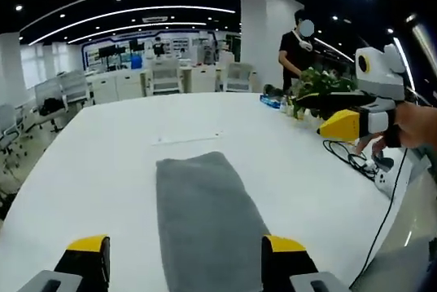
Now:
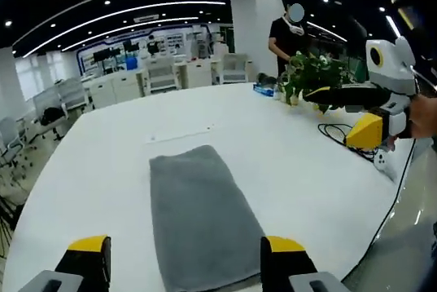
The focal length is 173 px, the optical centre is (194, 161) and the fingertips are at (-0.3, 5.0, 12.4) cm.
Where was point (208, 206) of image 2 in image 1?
[219, 215]
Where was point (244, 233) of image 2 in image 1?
[255, 246]
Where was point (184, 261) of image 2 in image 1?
[192, 271]
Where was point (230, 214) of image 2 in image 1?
[241, 224]
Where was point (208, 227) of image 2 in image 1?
[218, 237]
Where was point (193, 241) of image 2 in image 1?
[202, 252]
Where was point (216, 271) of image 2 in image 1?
[225, 284]
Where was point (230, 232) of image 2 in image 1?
[241, 243]
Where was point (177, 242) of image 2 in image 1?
[185, 251]
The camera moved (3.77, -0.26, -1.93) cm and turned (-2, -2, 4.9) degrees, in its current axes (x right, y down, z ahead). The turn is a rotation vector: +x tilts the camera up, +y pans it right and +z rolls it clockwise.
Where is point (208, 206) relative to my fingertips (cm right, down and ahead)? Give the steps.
Match in image 1: (219, 215)
Lens distortion: small
Without the rotation = (219, 215) rotated by (2, 2, -4.9) degrees = (229, 206)
Shift in x = 229 − 208 = 21 px
Pixels from centre = 229 − 194 = 35 px
Depth = (focal length × move right − pixels from centre × move ahead) ÷ shift = (173 × 3.77 − 35 × (-1.93)) ÷ 21 = (652.21 − (-67.55)) ÷ 21 = 719.76 ÷ 21 = 34.3 cm
Right of the camera ≈ 3.0 cm
Down from the camera ≈ 9.2 cm
Offset = (right, down, depth) − fingertips = (3.0, 9.2, 34.3) − (-0.3, 5.0, 12.4) = (3.3, 4.2, 21.9) cm
Between the fingers? no
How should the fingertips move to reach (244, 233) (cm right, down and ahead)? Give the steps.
Match in image 1: (255, 246)
Lens distortion: too large to triangulate
Depth by eye ≈ 27.7 cm
Right of the camera ≈ 8.9 cm
Down from the camera ≈ 12.7 cm
Offset = (right, down, depth) − fingertips = (8.9, 12.7, 27.7) − (-0.3, 5.0, 12.4) = (9.2, 7.7, 15.3) cm
Between the fingers? no
